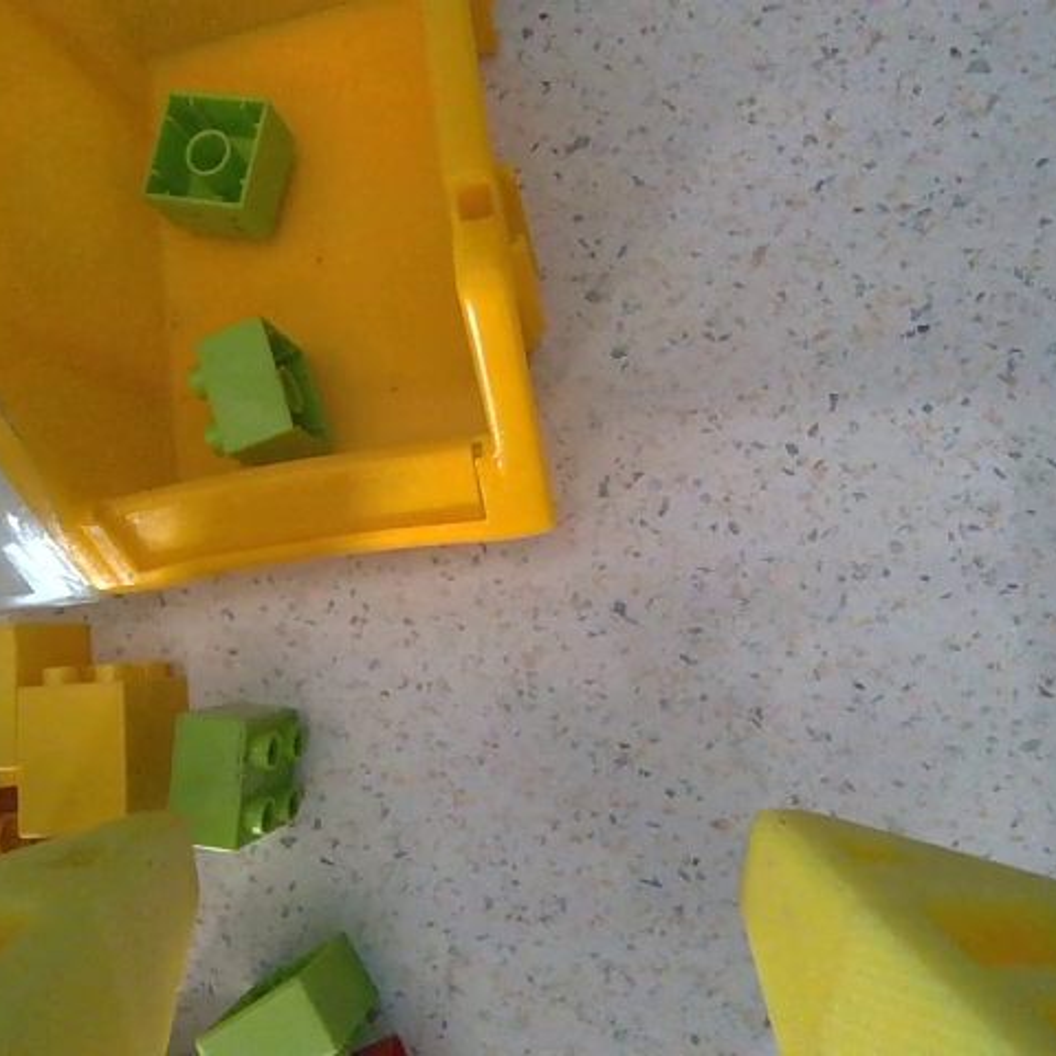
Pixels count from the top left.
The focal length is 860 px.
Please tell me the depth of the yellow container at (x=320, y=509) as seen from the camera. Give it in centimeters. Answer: Somewhere near 20.2 centimeters.
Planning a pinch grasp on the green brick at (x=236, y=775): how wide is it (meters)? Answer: That'd be about 0.034 meters.
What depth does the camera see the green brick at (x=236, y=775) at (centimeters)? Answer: 20.8 centimeters or so.
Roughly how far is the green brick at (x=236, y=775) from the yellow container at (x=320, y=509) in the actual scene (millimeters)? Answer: About 68 millimeters, straight-line.
